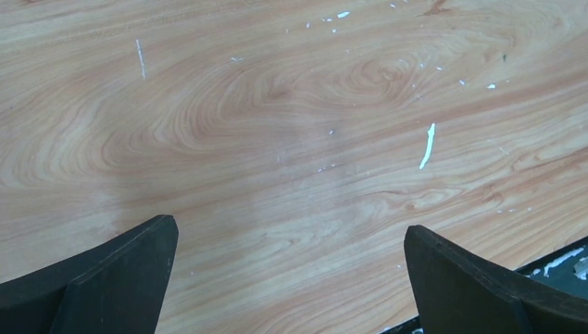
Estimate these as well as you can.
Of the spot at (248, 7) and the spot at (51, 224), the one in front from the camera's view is the spot at (51, 224).
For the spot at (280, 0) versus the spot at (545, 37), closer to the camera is the spot at (280, 0).
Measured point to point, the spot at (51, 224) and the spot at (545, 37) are 370mm apart.
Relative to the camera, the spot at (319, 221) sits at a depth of 258mm.
